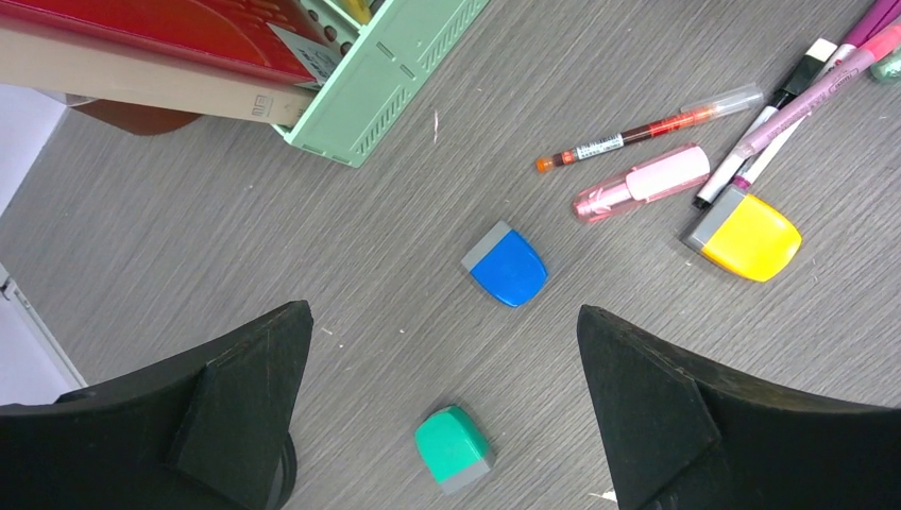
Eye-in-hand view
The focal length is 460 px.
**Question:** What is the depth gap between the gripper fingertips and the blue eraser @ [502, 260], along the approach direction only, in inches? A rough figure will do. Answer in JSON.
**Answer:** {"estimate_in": 5}

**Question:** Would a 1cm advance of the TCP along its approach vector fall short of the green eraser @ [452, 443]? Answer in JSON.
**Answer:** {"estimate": true}

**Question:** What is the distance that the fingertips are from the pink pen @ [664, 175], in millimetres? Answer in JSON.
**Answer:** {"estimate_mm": 211}

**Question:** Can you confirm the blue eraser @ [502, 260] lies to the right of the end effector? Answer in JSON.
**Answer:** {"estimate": true}

